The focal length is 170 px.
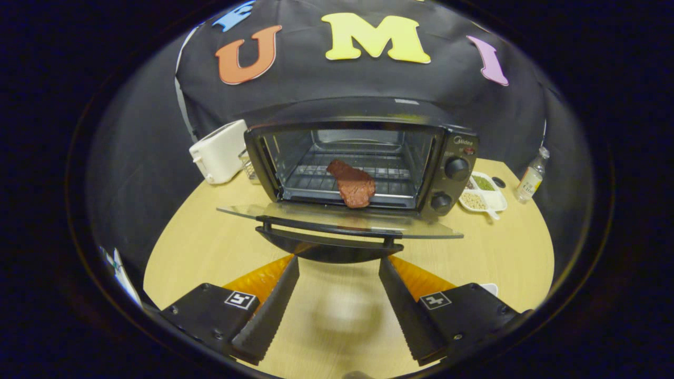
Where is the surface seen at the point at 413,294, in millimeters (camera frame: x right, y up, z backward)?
(44, -72, -78)

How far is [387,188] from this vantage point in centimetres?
31.6

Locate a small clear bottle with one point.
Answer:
[532, 176]

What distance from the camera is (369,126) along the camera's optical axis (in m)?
0.19

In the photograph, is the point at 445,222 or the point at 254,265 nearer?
the point at 254,265

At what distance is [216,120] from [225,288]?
2.696 ft

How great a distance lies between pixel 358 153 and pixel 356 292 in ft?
1.17

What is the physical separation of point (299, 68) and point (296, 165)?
43.8 cm

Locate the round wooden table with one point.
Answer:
[200, 247]

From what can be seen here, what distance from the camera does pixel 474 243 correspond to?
0.772 feet

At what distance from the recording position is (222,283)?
19.7 centimetres

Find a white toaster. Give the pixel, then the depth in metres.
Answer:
(220, 151), 0.399 metres

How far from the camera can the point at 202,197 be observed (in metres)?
0.41

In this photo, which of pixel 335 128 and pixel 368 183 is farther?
pixel 368 183

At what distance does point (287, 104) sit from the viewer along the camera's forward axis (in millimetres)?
522

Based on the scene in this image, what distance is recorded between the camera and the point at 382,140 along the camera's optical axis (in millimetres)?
440

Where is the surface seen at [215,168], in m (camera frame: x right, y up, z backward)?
(-0.382, 0.081, -0.404)

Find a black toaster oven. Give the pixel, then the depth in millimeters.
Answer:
[451,152], 186 millimeters

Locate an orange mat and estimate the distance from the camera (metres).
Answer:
[261,276], 0.100 metres

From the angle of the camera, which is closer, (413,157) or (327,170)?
(413,157)

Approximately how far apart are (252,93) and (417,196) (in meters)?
0.69

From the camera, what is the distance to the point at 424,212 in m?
0.28
